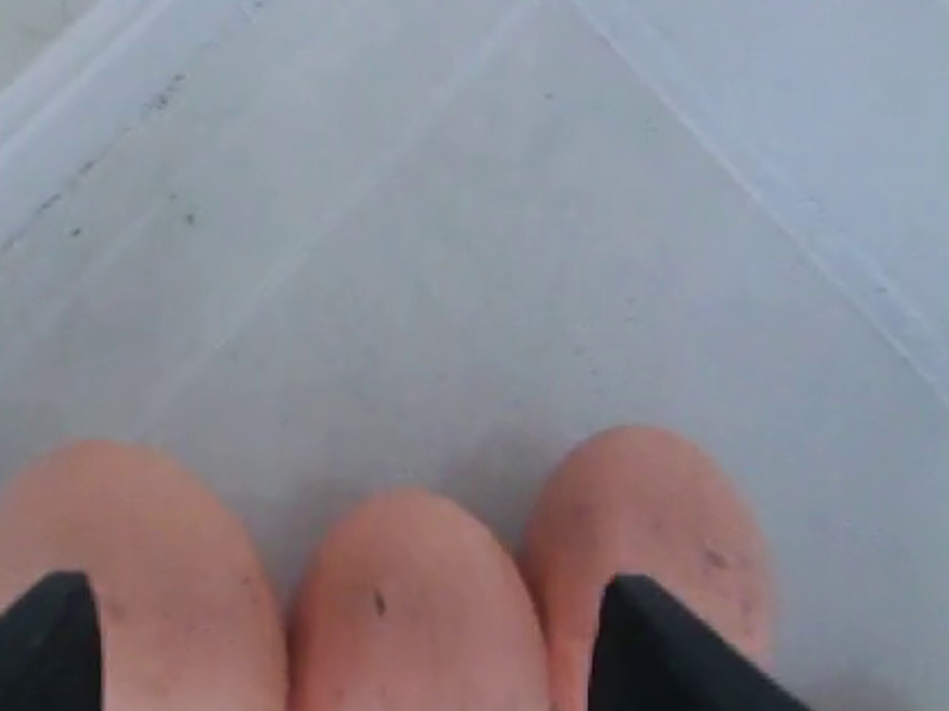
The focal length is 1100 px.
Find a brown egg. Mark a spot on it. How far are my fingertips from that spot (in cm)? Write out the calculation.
Where the fingertips would meet: at (354, 649), depth ≈ 12.0 cm
Brown egg: at (420, 673), depth ≈ 16.3 cm
Ahead = object depth − fingertip depth = 16.3 − 12.0 = 4.3 cm
Right of the fingertips ≈ 1.0 cm
Down from the fingertips ≈ 1.5 cm
Straight-line distance = √(ahead² + right² + down²) = √(4.3² + 1.0² + 1.5²) = 4.7 cm
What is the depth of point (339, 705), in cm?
16.1
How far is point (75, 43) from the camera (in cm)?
20.2
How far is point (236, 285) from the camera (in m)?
0.206
